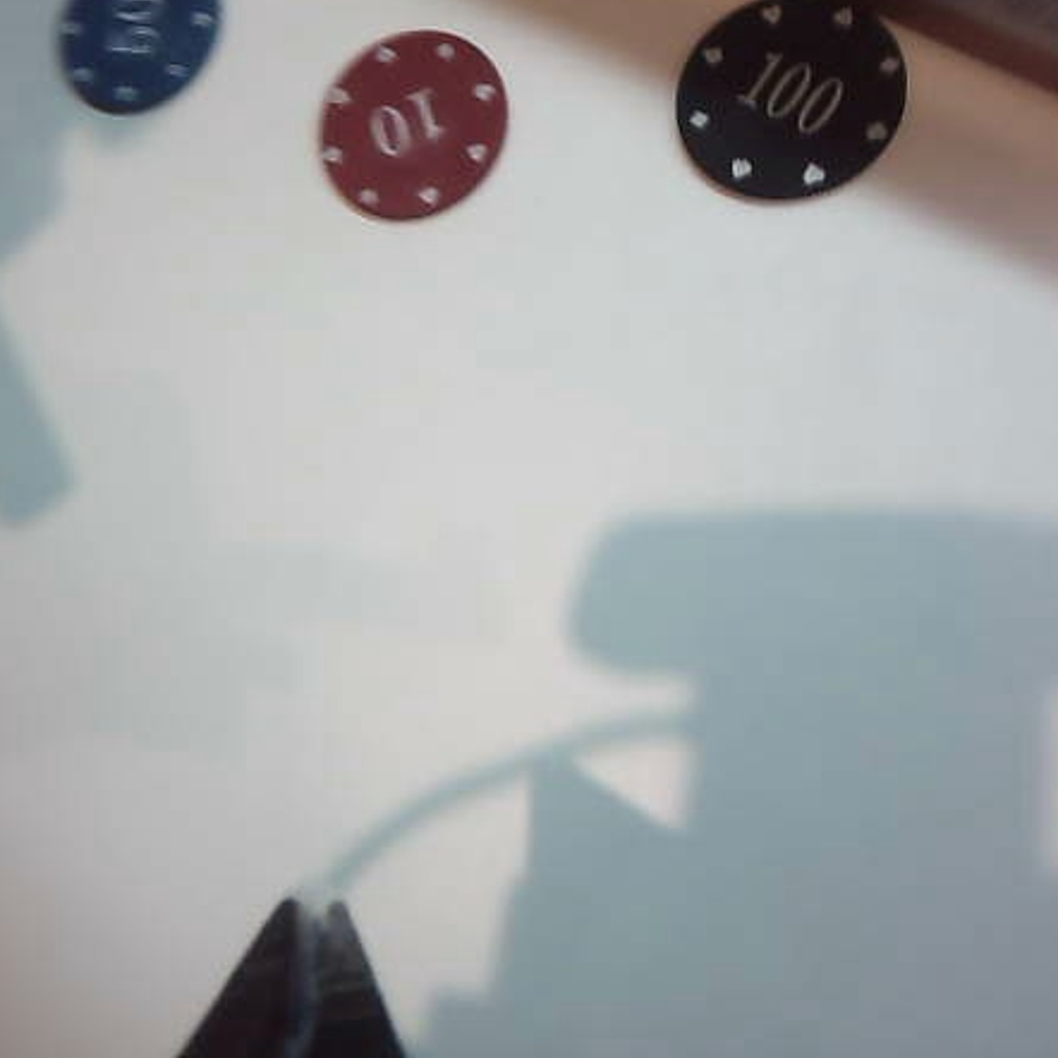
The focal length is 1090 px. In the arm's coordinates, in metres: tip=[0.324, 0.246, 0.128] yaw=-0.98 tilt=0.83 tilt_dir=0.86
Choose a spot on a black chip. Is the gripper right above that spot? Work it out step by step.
Black chip: at (791, 94)
Spot straight below the gripper: (521, 830)
Error right in the image ≈ 0.050 m
Error up in the image ≈ 0.127 m
Image right, in the arm's axes = (cos(yaw), sin(yaw)) = (cos(-0.98), sin(-0.98)) = (0.557, -0.830)
Image up, in the arm's axes = (-sin(yaw), cos(yaw)) = (0.830, 0.557)
Move = error right · image right + error up · image up = 0.050 · (0.557, -0.830) + 0.127 · (0.830, 0.557) = (0.133, 0.029) m
Goal = tip + move = (0.324, 0.246) + (0.133, 0.029) = (0.457, 0.275) m
Distance to move = √(0.133² + 0.029²) = 0.136 m
Lined up (within 0.02 m)? 0.136 ≥ 0.02, so no
